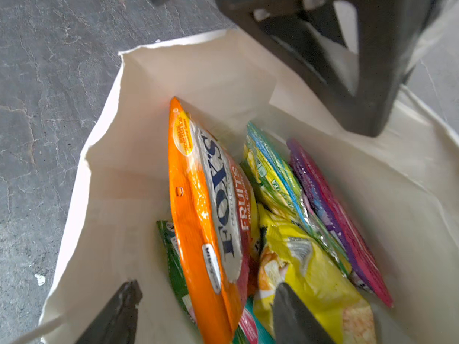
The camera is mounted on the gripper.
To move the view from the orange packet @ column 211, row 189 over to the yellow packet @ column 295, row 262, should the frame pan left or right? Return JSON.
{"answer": "right"}

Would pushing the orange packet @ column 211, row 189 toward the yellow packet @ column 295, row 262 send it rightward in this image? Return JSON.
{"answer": "yes"}

